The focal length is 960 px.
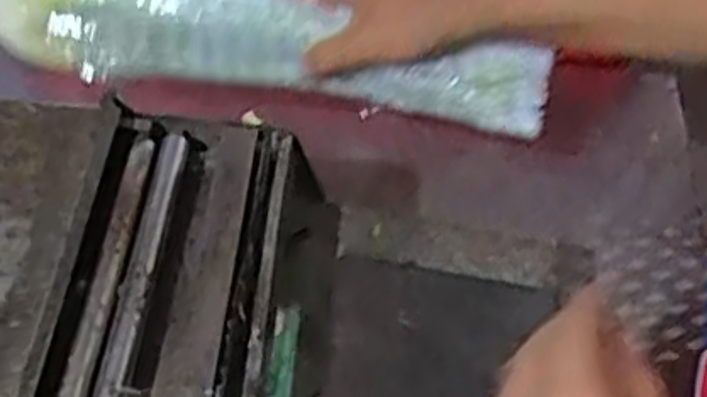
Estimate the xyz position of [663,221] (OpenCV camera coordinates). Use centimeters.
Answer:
(22.7, 1.7, 72.5)

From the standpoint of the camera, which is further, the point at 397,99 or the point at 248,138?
the point at 397,99

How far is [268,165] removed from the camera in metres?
0.514

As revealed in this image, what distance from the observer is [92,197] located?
48.8 centimetres

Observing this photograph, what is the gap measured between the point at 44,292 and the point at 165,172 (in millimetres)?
99

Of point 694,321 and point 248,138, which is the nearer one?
point 248,138

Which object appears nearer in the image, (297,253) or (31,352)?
(31,352)

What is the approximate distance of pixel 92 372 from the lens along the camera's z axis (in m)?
0.432

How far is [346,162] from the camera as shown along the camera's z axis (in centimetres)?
75.2

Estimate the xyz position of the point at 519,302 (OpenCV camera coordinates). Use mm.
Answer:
(94, 59, 555)

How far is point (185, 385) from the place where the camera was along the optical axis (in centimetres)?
43.3

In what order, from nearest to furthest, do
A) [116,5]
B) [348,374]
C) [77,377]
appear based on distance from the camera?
[77,377], [348,374], [116,5]

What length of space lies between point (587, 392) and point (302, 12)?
36.6 centimetres

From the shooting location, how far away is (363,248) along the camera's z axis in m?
0.556

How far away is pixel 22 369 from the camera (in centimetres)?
42.9

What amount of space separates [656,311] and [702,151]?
0.157 meters

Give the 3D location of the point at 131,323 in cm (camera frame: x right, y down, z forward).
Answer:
(-10.6, 6.0, 45.5)

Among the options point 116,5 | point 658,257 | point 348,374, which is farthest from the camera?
point 658,257

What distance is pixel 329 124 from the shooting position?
2.484ft

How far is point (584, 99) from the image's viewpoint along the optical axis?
76.3cm

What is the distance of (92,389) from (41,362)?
0.026 meters

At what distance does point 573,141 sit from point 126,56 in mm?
347

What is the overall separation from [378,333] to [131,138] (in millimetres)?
171
